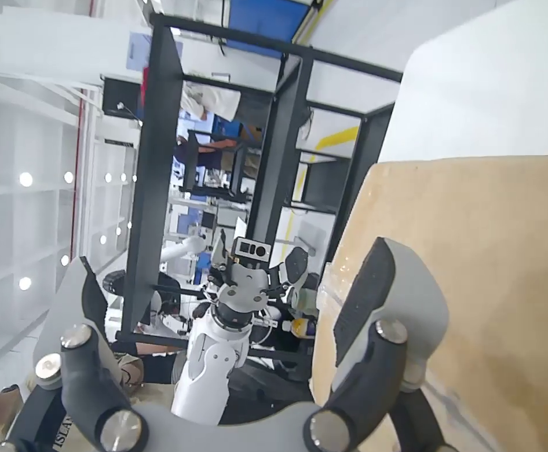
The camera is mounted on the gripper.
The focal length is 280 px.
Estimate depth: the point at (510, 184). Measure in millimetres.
133 millimetres.

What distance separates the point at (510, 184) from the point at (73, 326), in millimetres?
183 millimetres.

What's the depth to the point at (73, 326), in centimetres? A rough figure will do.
8 centimetres.

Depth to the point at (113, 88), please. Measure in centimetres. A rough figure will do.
320 centimetres.

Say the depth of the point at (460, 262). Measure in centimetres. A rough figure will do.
15 centimetres.

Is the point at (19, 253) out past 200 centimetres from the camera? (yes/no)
Yes.

